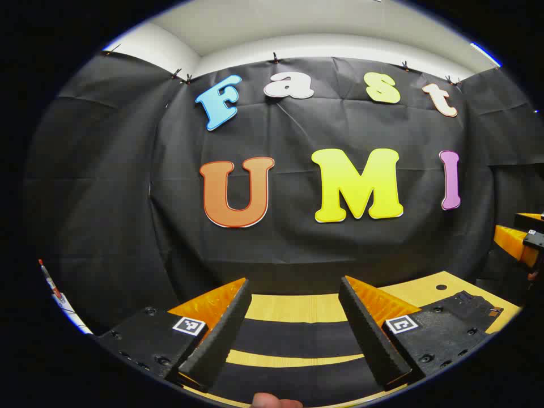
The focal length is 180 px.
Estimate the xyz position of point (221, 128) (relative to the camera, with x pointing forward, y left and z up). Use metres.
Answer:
(0.713, 0.229, 0.369)

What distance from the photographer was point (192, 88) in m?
0.76

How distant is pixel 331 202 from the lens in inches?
23.18

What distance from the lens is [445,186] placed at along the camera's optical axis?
0.47m

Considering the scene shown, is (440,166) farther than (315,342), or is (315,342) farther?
(440,166)

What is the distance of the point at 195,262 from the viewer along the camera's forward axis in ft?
2.19

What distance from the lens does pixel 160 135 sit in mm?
699

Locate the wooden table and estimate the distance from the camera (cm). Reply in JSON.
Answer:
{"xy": [287, 308], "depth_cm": 51.5}

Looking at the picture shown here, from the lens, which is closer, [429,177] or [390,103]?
[429,177]

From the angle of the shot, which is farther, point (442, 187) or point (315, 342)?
point (442, 187)

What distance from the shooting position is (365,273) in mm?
551

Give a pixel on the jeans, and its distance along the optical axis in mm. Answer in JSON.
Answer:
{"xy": [293, 339], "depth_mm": 339}

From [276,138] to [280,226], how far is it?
38.0cm

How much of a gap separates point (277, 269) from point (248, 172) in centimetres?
41.1

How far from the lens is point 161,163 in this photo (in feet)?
2.26

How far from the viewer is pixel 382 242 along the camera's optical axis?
0.54 meters

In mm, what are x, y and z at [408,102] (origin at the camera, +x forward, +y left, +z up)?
(543, -613, 564)

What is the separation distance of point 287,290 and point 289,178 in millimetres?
469

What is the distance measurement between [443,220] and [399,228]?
23.2 centimetres
